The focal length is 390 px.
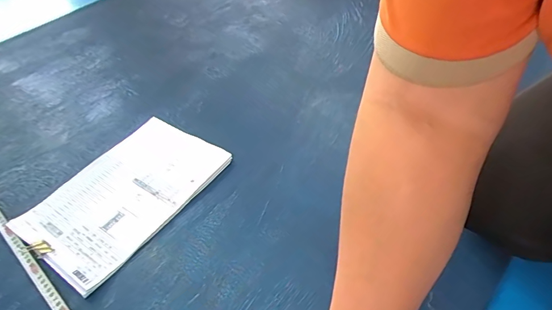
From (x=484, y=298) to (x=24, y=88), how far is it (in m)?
0.96

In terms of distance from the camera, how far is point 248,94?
80.4cm

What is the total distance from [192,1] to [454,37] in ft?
3.54

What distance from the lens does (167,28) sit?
1.06 meters

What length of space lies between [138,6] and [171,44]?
0.24 meters

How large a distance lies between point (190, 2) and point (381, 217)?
106.2 centimetres

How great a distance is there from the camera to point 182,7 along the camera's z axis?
1.13m

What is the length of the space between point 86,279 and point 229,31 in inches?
27.66

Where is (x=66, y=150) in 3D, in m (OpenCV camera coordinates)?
(-0.387, -0.009, 0.737)

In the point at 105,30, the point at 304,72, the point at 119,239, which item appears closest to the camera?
the point at 119,239

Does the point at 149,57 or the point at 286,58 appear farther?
the point at 149,57

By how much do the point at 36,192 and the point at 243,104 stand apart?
39.0 cm

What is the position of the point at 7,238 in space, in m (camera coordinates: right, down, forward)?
(-0.410, 0.127, 0.614)

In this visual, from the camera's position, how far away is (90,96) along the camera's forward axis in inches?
33.06

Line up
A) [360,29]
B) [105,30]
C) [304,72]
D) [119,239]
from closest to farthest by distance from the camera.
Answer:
[119,239], [304,72], [360,29], [105,30]

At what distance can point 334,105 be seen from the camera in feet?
2.44

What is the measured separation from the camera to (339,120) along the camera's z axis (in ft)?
2.33

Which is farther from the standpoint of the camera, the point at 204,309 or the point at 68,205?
the point at 68,205

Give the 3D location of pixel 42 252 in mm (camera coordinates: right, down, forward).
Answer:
(-331, 139, 570)

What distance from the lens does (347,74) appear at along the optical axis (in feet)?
2.68

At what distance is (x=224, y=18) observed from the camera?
3.517 feet

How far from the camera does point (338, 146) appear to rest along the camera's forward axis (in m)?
0.67
